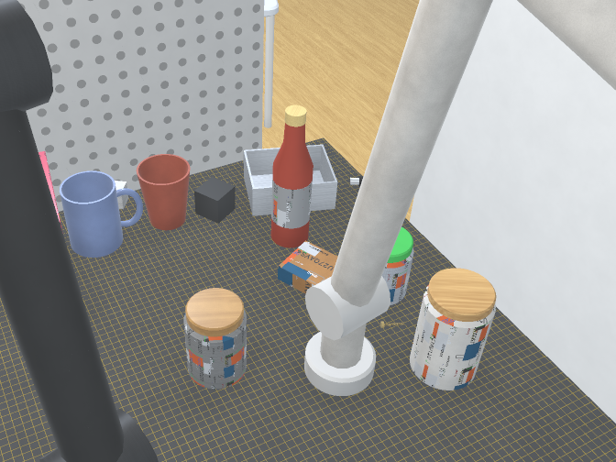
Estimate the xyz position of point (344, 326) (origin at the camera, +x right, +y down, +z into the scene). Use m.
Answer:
(0.042, 0.110, 0.844)

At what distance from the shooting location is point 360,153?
2580mm

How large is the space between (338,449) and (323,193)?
458 millimetres

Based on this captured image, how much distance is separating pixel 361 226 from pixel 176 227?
1.609 feet

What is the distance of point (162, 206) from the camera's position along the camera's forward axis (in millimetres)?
1125

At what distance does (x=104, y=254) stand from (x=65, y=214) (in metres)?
0.085

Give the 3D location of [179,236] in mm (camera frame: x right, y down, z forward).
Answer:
(-205, 9, 1155)

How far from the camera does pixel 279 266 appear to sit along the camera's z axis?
107.6 cm

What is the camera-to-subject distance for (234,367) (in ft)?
2.995

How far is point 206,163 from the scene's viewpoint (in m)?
1.644

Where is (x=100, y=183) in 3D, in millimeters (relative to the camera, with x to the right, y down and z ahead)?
(-319, -73, 1112)

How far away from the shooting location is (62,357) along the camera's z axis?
55.9cm

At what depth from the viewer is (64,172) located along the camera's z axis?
4.819 ft

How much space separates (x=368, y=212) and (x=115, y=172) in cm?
92.7

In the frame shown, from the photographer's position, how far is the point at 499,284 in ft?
4.883

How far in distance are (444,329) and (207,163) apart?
89.9cm

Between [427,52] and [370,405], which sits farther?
[370,405]

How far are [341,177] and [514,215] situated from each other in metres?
0.346

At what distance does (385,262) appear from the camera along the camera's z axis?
0.805 metres
